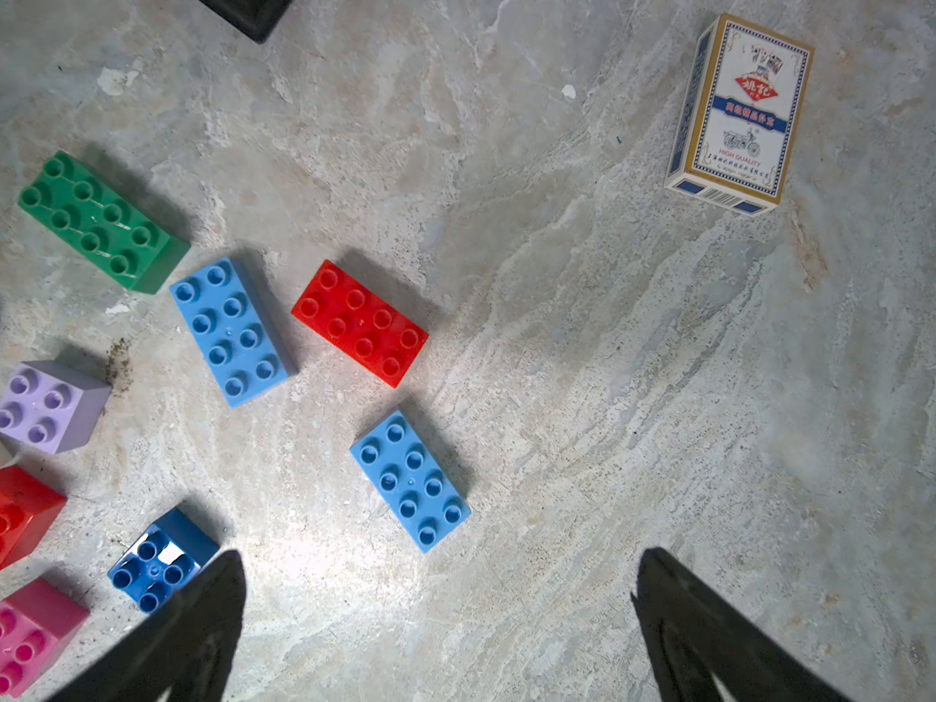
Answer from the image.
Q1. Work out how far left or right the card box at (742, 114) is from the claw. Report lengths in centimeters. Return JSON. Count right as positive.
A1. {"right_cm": 16.6}

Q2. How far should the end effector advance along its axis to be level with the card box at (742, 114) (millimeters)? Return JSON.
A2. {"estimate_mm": 185}

